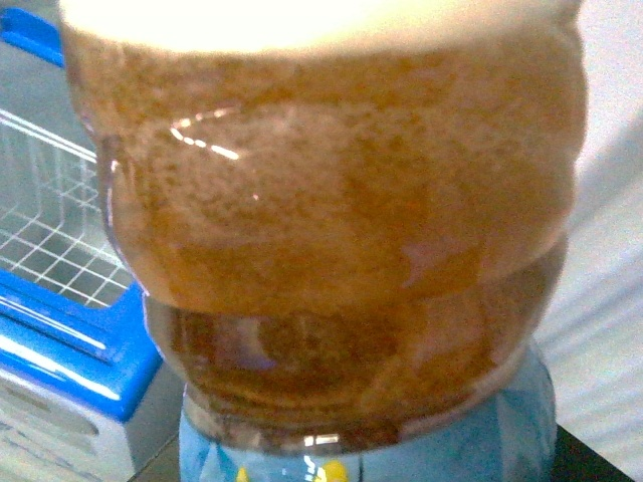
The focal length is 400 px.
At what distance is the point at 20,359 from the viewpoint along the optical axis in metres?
0.258

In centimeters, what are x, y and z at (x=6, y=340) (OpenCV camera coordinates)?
(-20.8, 6.3, 26.1)

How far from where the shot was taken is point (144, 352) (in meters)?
0.280

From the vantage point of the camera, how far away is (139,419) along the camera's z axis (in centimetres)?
28.6

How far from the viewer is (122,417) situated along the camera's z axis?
264 mm

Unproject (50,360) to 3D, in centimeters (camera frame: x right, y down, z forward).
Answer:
(-17.9, 7.6, 26.1)

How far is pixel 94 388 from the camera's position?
261 millimetres

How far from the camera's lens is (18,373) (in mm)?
262

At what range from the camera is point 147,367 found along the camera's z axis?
27.7cm

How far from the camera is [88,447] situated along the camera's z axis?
1.070 ft

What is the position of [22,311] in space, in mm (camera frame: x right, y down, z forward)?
(-208, 46, 275)

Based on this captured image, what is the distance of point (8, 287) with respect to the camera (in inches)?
11.15
